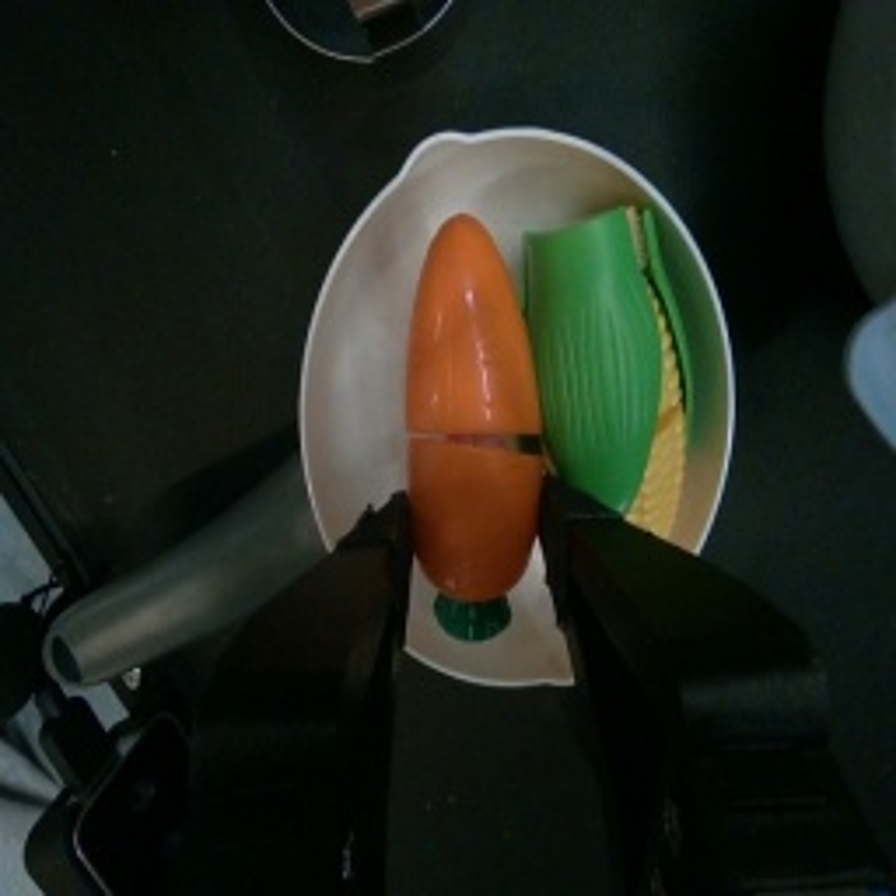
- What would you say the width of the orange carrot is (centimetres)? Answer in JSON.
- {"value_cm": 3.1}
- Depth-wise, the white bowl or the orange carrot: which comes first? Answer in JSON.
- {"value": "orange carrot"}
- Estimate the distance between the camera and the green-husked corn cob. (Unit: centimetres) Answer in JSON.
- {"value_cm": 13.6}
